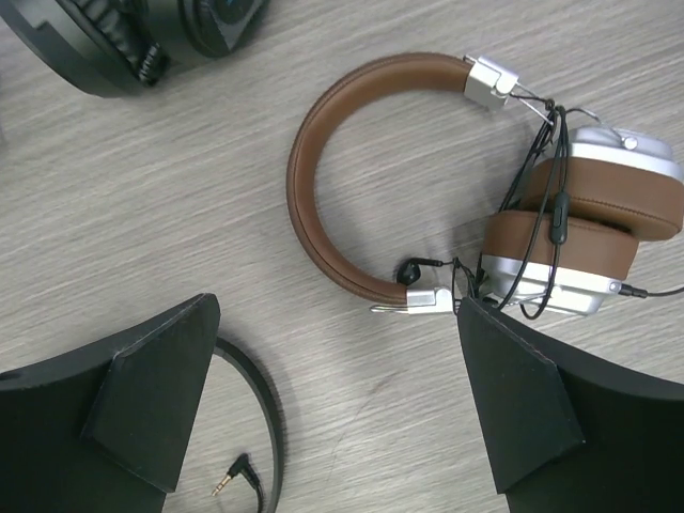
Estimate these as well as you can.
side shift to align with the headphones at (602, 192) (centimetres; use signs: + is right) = +12.6
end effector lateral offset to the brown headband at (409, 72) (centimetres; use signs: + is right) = +4.1
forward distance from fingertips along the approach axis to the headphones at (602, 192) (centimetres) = 6.9
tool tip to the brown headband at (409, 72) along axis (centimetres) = 15.9
